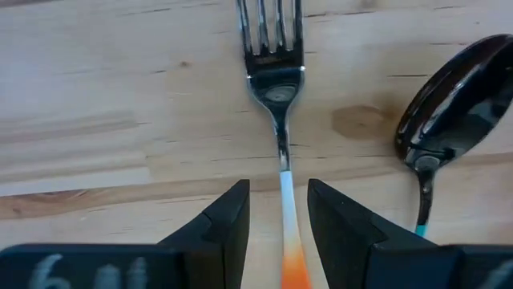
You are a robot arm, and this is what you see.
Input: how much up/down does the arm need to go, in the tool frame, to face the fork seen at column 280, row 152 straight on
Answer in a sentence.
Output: Shift 0.3 in up to line up.
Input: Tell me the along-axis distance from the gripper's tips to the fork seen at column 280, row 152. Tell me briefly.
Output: Approx. 1.0 in.
